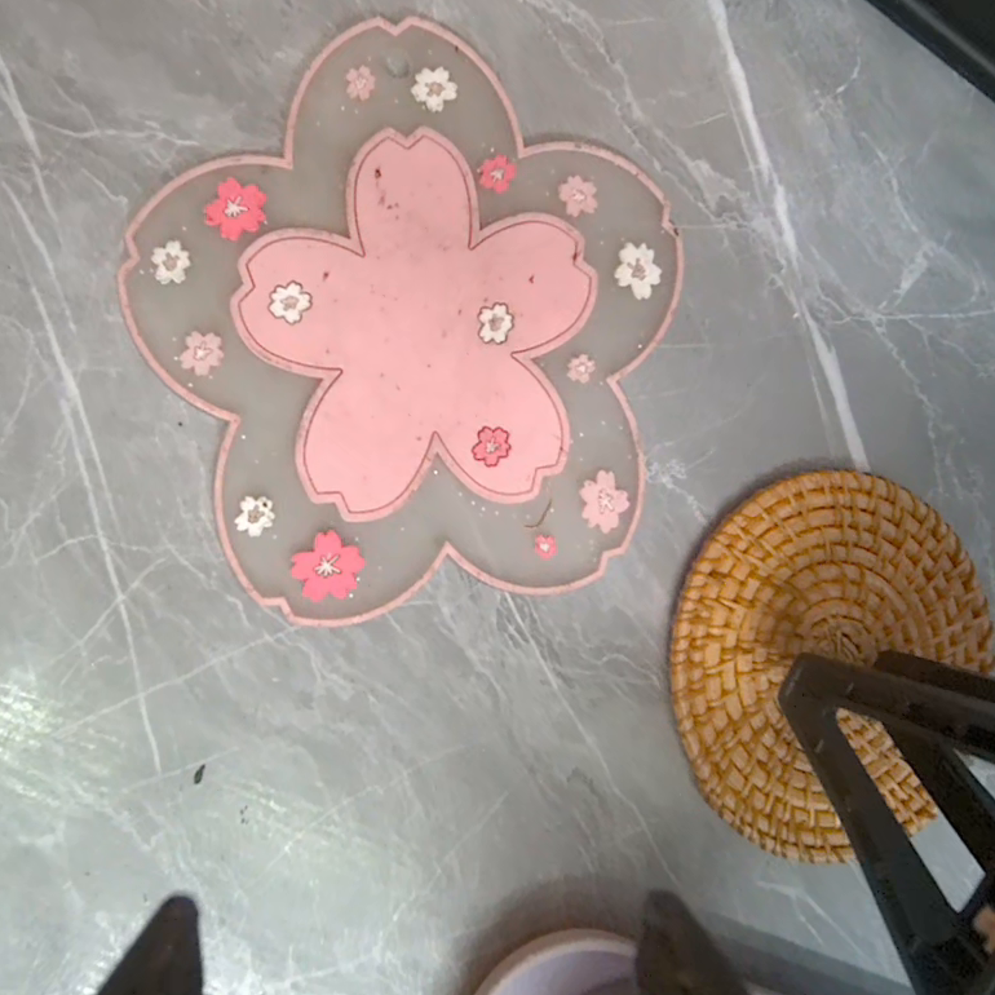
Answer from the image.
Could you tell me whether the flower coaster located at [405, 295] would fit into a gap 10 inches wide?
Yes.

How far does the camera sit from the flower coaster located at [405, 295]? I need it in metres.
~0.24 metres.

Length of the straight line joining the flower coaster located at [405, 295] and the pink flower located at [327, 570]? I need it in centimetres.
~7 centimetres.

